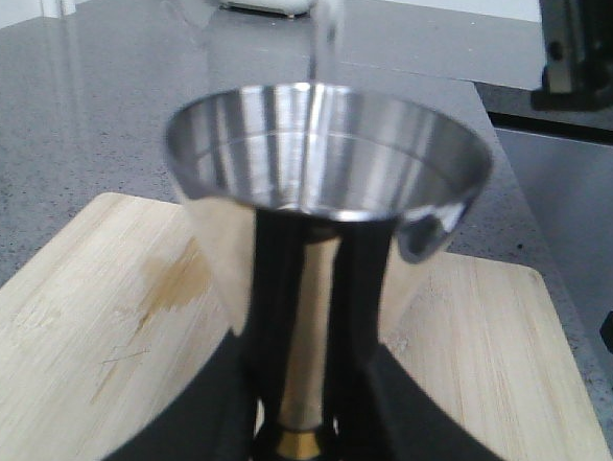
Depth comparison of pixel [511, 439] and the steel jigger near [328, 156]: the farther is pixel [511, 439].
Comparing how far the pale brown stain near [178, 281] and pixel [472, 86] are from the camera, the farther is pixel [472, 86].
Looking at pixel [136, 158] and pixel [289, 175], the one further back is pixel [136, 158].
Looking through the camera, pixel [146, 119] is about 0.479 meters away.
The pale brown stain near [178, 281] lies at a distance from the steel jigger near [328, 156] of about 0.189 meters.
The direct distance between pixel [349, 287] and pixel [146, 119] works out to 0.456 meters.
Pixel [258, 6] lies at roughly 0.901 meters from the camera.
